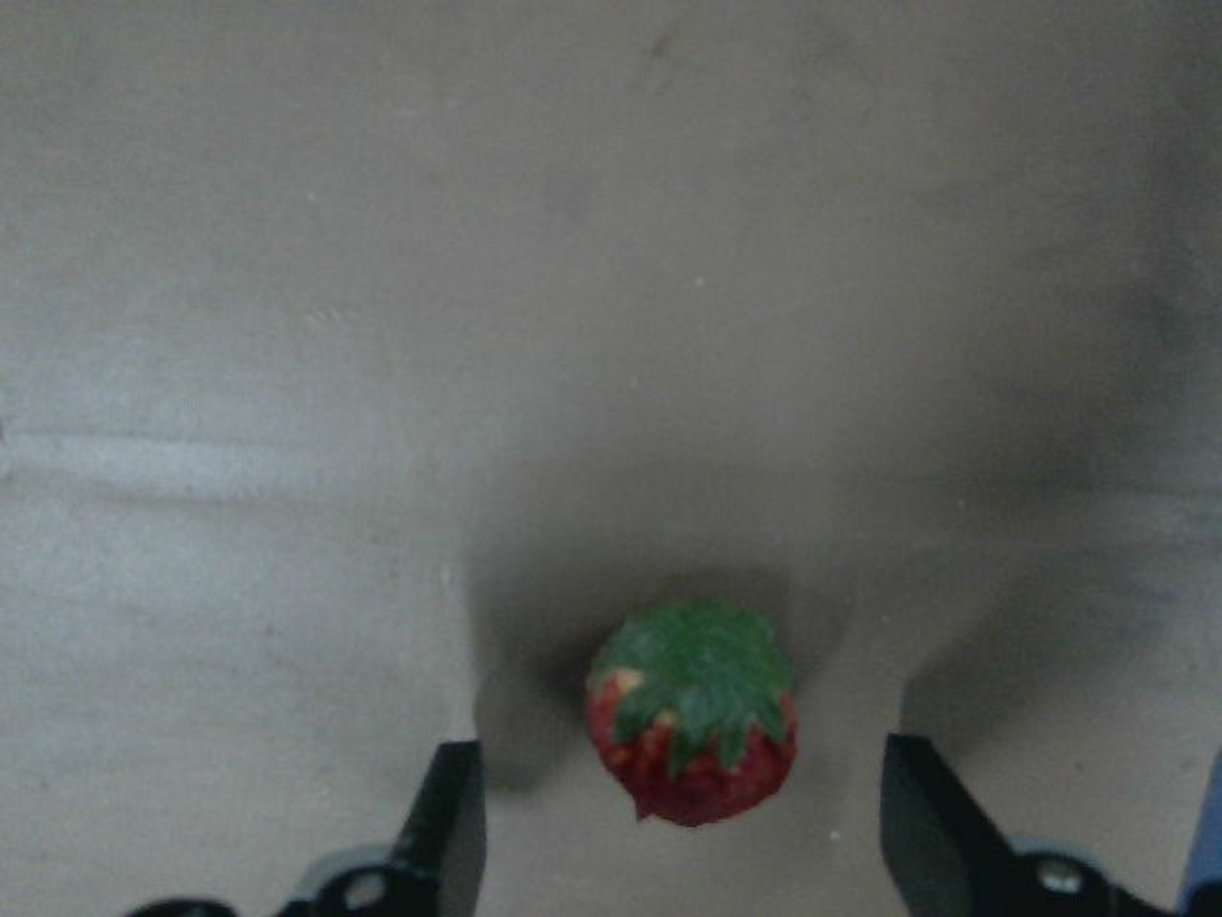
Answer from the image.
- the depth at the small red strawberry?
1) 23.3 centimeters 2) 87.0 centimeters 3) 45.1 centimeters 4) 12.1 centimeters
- 4) 12.1 centimeters
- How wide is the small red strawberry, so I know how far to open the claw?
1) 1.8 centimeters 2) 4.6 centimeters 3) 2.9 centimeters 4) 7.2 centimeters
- 3) 2.9 centimeters
